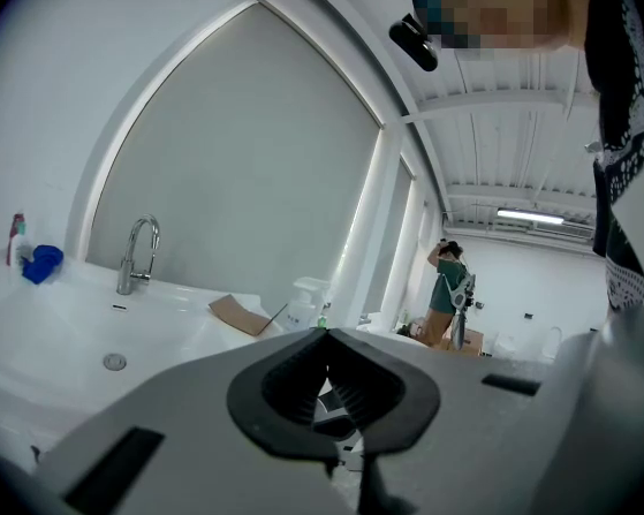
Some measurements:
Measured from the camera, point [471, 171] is 2.090 m away.
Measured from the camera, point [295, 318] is 0.397 m away.
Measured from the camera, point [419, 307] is 3.036 m away.
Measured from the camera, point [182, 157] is 0.570 m away.
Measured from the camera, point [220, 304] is 0.580 m away.
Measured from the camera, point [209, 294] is 0.599 m away.
